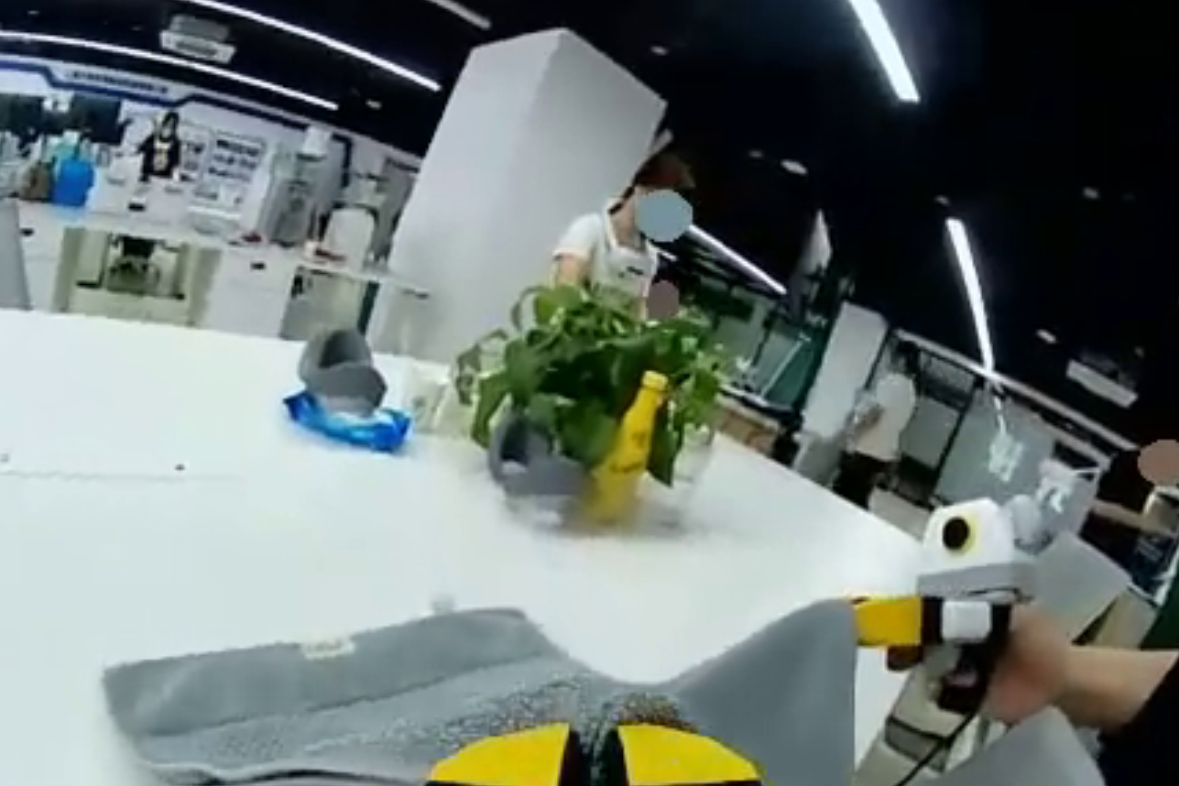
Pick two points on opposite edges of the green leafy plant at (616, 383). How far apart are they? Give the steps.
Real span ~ 38.2 cm
Edge pixels: (465, 350), (712, 404)
Apparent span = sqrt((712 - 465)**2 + (404 - 350)**2) = 253 px
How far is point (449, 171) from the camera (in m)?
3.42
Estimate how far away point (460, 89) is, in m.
3.50
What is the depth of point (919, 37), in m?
1.91
